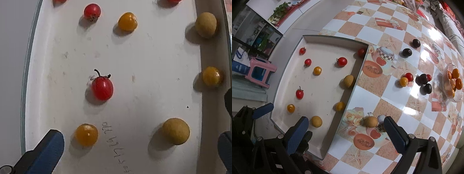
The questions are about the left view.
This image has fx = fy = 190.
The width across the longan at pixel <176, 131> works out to 2.5 cm.
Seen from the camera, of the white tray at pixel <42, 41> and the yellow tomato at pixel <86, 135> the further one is the white tray.
